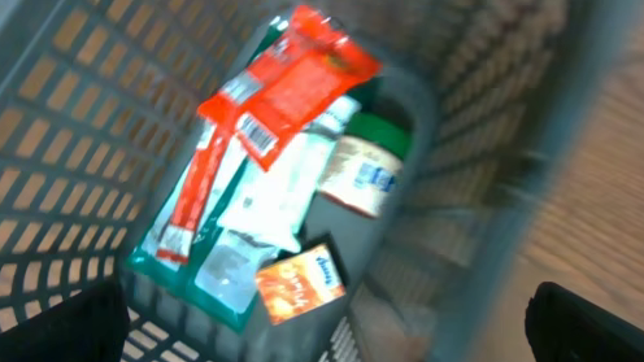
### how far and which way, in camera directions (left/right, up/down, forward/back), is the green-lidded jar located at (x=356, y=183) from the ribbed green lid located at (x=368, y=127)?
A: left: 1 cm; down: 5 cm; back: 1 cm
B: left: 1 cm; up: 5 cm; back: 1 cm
A

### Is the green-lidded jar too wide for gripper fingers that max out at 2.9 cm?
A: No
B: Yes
B

